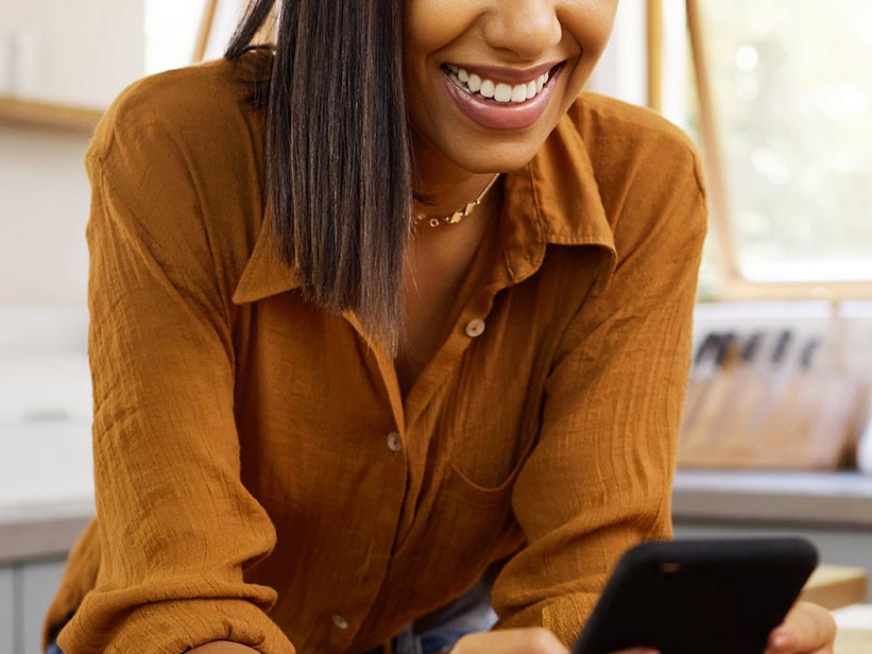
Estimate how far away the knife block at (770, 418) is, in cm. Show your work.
Endpoints: (684, 420), (858, 424)
True size ~ 34.6 cm
Apparent size = sqrt((858 - 684)**2 + (424 - 420)**2) = 174 px
Focal length ~ 1600 px
Distance from the camera = focal length * true size / apparent size = 1600 * 34.6 / 174 = 318.2 cm
